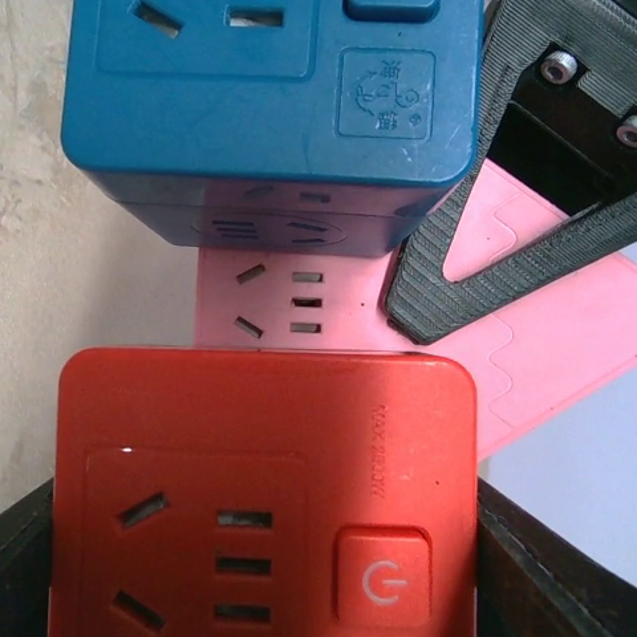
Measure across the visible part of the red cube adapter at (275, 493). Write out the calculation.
True size ≈ 5.6 cm
Edge pixels: (55, 493), (474, 493)
Size in pixels = 474 − 55 = 419 px
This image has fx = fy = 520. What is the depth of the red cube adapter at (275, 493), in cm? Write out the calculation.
Depth = focal length × true size / size in pixels = 520 × 5.6 / 419 = 6.9 cm
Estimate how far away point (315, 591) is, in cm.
6.9
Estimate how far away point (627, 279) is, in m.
0.124
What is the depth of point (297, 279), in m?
0.132
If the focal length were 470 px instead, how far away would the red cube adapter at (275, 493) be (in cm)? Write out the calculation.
Depth = focal length × true size / size in pixels = 470 × 5.6 / 419 = 6.3 cm
